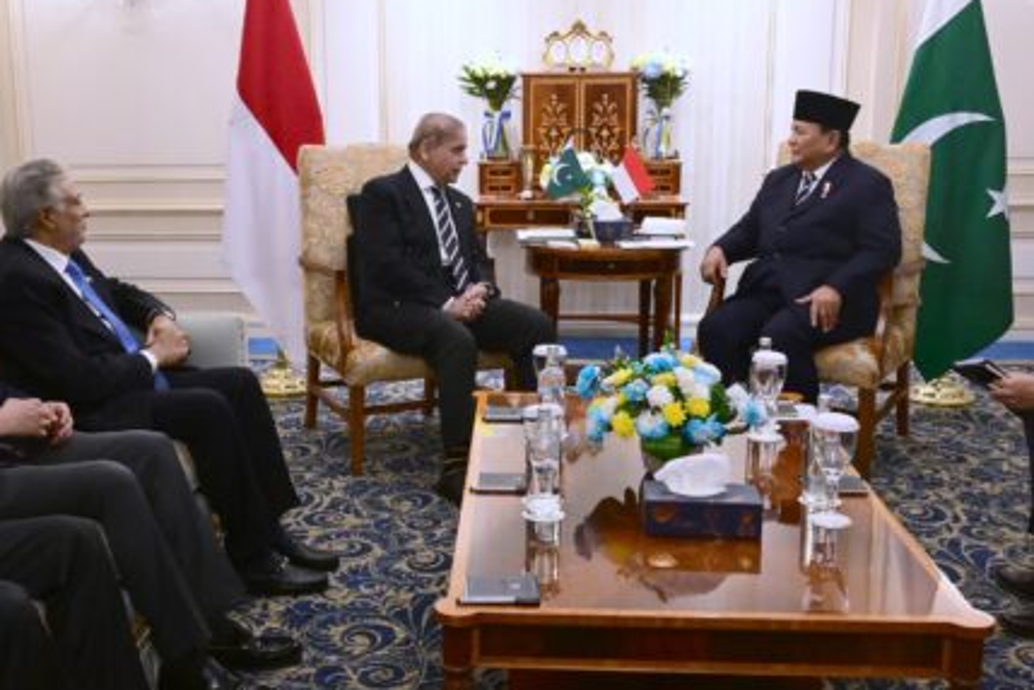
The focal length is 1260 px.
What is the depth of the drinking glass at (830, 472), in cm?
288.7
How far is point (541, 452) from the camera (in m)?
3.088
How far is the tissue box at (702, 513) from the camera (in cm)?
278.9
